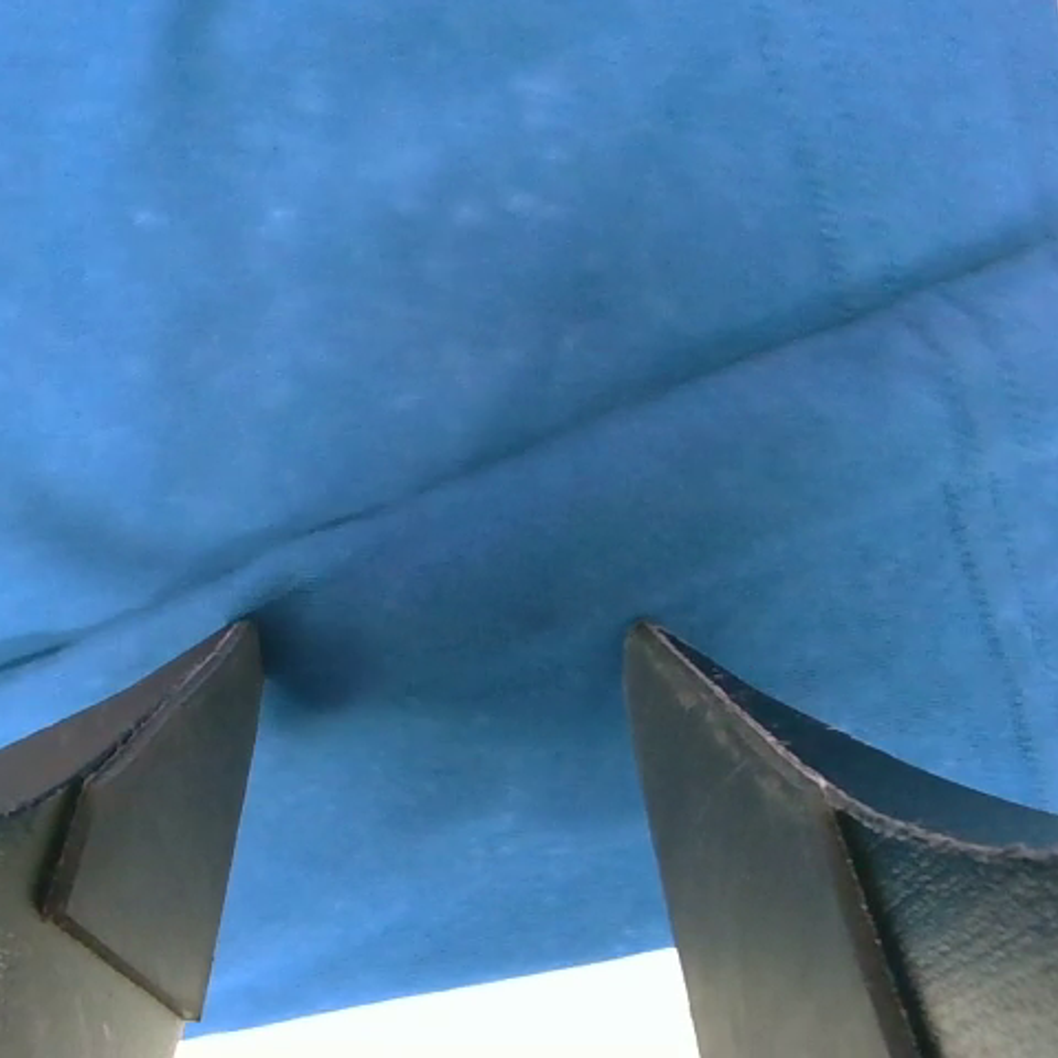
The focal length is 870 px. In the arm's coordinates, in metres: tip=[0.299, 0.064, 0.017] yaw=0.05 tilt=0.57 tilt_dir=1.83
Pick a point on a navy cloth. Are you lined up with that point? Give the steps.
Navy cloth: at (448, 340)
Where the gripper would land: (445, 634)
Error right in the picture ≈ 0.001 m
Error up in the picture ≈ 0.051 m
Picture right, in the arm's axes = (cos(yaw), sin(yaw)) = (cos(0.05), sin(0.05)) = (0.999, 0.050)
Picture up, in the arm's axes = (-sin(yaw), cos(yaw)) = (-0.050, 0.999)
Move = error right * picture right + error up * picture up = 0.001 * (0.999, 0.050) + 0.051 * (-0.050, 0.999) = (-0.002, 0.051) m
New position = tip + move = (0.299, 0.064) + (-0.002, 0.051) = (0.297, 0.115) m
Distance to move = sqrt((-0.002)^2 + 0.051^2) = 0.051 m
Lined up (within 0.02 m)? 0.051 >= 0.02, so no
